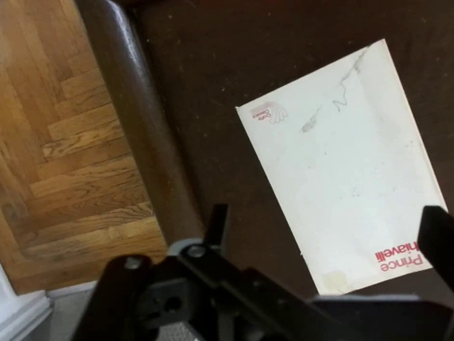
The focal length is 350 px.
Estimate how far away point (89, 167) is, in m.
1.12
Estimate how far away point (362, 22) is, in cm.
26.3
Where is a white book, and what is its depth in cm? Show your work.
Pixel: (330, 126)
Edges: (309, 74), (401, 275)
Span in pixels = sqrt((401 - 309)^2 + (275 - 74)^2) = 221 px
True span: about 19.1 cm
Depth = focal length * true span / span in pixels = 350 * 19.1 / 221 = 30.2 cm
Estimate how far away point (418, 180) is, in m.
0.29
